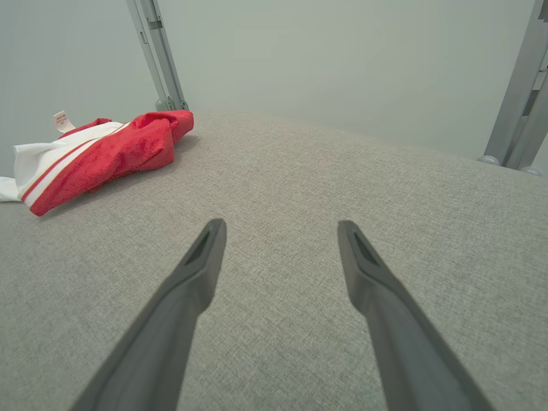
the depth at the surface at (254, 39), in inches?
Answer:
28.1 inches.
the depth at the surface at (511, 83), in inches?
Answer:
17.7 inches.
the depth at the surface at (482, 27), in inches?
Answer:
17.1 inches.
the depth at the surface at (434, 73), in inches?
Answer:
20.1 inches.
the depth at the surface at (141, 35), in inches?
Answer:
34.9 inches.
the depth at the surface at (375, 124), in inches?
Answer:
25.0 inches.
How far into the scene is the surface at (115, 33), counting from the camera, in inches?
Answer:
32.9 inches.
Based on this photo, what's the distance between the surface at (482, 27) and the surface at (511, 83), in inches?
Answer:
4.1 inches.
